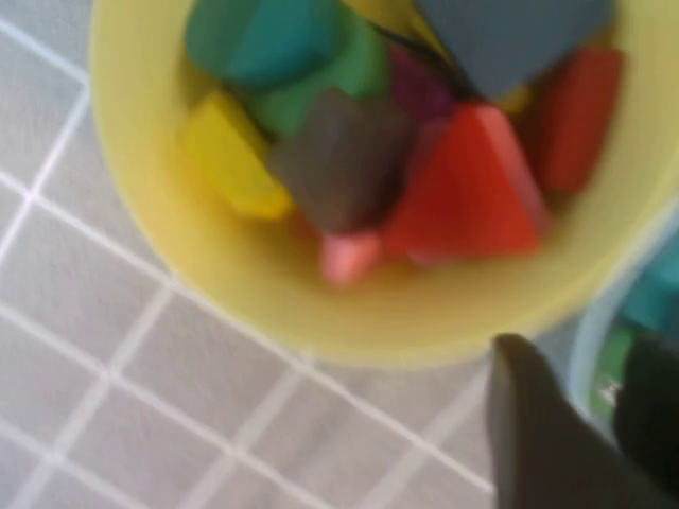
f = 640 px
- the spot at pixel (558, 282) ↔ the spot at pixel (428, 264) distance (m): 0.032
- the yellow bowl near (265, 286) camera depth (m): 0.153
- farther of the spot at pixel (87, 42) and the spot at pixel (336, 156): spot at pixel (87, 42)
